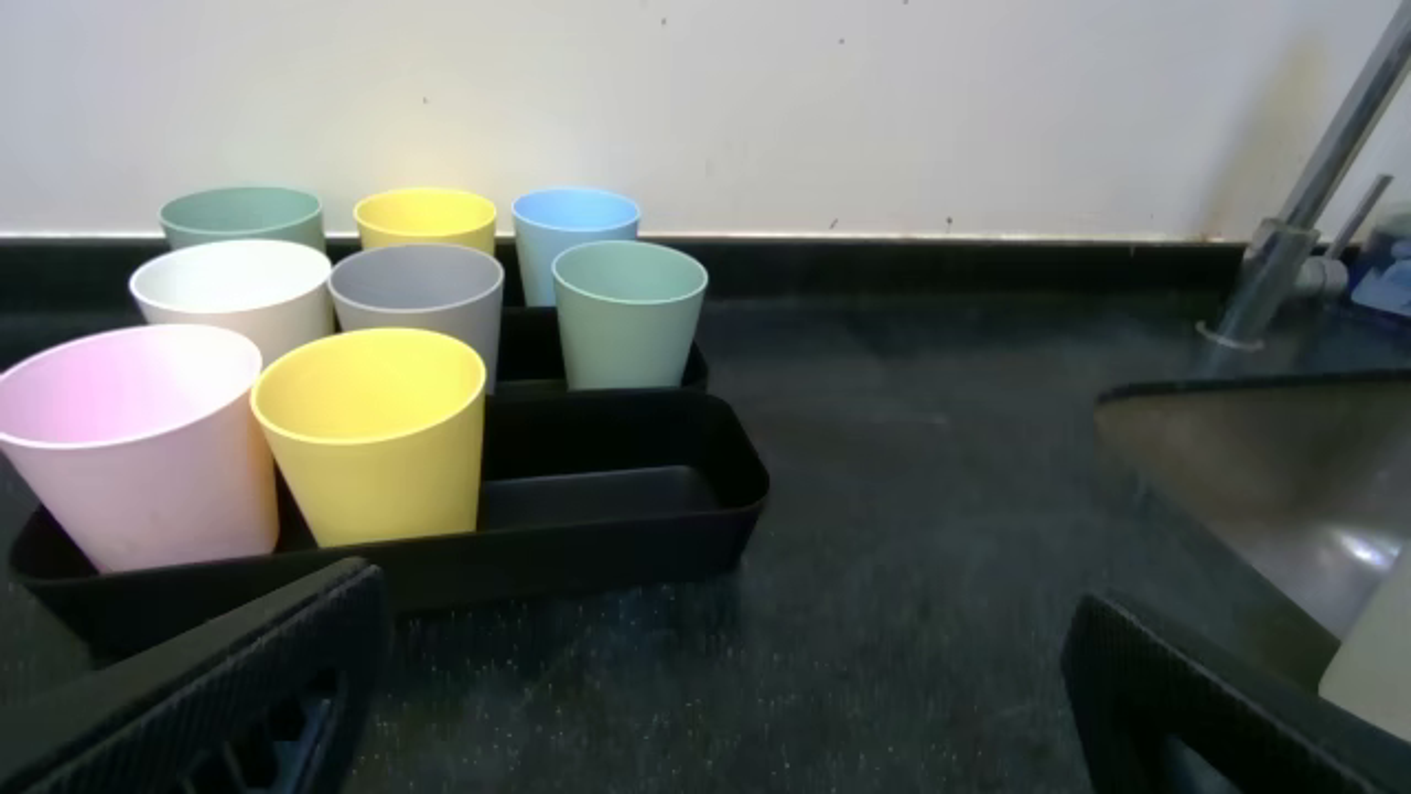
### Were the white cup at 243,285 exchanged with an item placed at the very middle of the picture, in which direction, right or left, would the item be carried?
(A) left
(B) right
A

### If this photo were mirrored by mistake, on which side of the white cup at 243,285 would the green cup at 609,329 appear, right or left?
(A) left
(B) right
A

